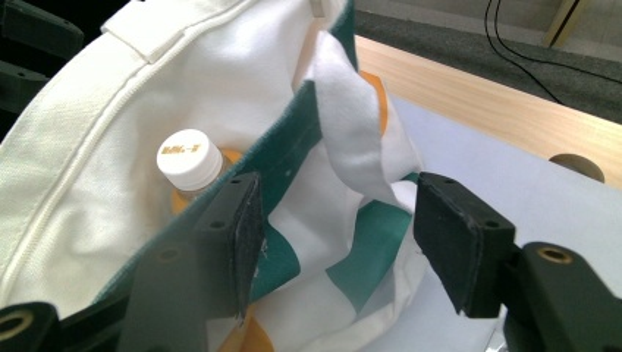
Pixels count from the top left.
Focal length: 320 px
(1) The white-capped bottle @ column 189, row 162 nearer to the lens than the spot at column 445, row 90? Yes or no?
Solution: yes
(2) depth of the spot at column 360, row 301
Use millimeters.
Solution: 250 mm
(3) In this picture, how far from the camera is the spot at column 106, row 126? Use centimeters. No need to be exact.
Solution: 16 cm
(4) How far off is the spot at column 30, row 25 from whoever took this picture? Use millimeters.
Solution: 194 mm
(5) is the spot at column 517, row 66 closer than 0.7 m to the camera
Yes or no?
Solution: no
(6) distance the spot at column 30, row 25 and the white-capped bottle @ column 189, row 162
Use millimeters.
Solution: 145 mm
